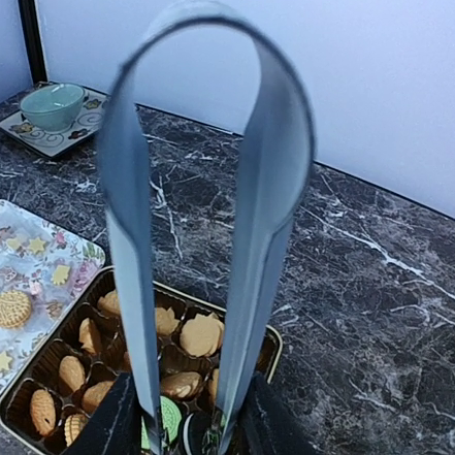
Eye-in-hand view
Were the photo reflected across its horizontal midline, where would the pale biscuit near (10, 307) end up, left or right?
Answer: left
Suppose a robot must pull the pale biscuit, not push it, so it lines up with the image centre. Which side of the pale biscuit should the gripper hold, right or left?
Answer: right
